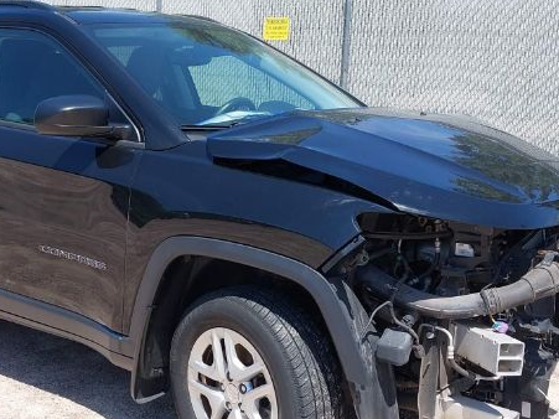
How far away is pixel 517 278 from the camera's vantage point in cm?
329

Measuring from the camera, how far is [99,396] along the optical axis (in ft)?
13.7

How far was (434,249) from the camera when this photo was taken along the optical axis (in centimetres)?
315

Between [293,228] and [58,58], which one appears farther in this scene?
[58,58]

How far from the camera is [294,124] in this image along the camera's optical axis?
11.2 feet

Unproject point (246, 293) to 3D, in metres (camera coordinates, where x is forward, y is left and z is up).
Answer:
(3.19, 0.13, -0.32)

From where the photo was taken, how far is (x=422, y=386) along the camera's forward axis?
3.03m

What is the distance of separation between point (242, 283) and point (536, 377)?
45.7 inches

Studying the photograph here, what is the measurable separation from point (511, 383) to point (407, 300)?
642 millimetres

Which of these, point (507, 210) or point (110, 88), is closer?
point (507, 210)

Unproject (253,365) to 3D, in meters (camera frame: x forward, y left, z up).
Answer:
(3.14, 0.10, -0.59)

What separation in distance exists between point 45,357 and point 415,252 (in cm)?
249

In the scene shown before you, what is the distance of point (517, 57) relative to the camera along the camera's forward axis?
9.41m

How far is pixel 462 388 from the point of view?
3243 mm

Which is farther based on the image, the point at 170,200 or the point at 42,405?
the point at 42,405

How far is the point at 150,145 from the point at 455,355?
146 cm

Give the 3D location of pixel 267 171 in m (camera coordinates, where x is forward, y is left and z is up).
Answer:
(3.12, 0.05, 0.14)

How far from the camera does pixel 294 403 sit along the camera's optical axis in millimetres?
2991

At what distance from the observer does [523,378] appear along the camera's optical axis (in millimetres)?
3252

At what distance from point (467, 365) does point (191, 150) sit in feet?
4.39

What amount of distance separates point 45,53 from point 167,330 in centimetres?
149
